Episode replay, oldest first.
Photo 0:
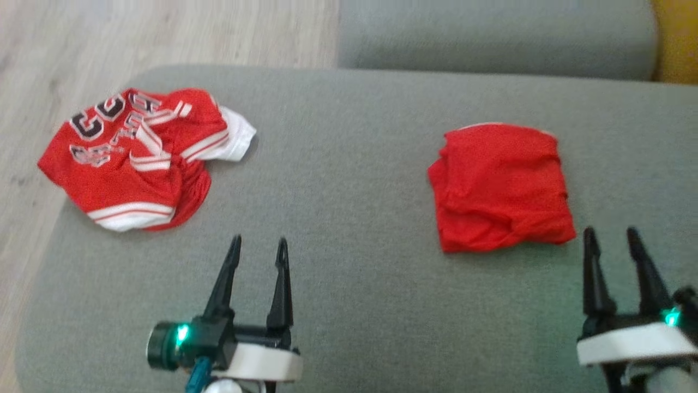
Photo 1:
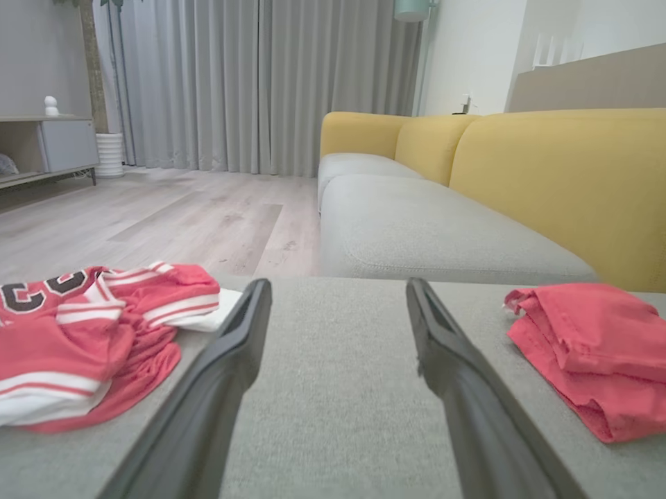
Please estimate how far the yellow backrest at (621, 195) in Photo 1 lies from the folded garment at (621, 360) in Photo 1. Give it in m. Roughly 0.64 metres.
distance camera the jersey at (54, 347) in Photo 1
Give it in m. Roughly 0.24 metres.
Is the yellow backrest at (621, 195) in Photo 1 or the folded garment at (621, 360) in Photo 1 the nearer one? The folded garment.
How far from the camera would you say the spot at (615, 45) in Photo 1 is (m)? Roughly 1.40 metres.
